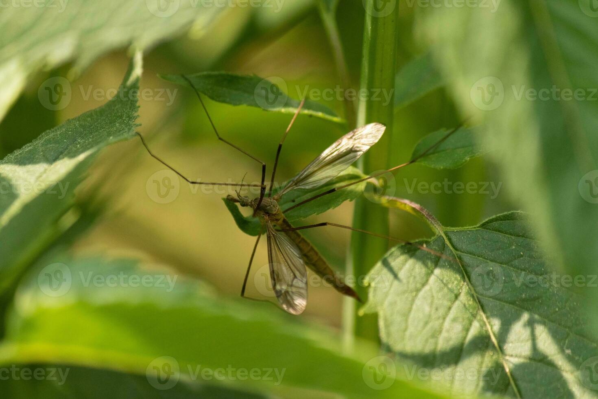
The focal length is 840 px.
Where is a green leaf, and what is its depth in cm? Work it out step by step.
Position in the image: (251, 93)
Edges: (160, 75), (343, 122)
Span in pixels = √((343 − 160)² + (122 − 75)²) = 189 px
Actual span ≈ 2.6 cm
Depth = focal length × actual span ÷ span in pixels = 840 × 2.6 ÷ 189 = 11.6 cm
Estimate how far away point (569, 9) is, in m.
0.085
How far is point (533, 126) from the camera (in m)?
0.079
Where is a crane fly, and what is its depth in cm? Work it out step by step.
Position in the image: (274, 218)
Edges: (282, 307), (303, 101)
Span in pixels = √((303 − 282)² + (307 − 101)²) = 207 px
Actual span ≈ 3.3 cm
Depth = focal length × actual span ÷ span in pixels = 840 × 3.3 ÷ 207 = 13.4 cm
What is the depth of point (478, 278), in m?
0.107
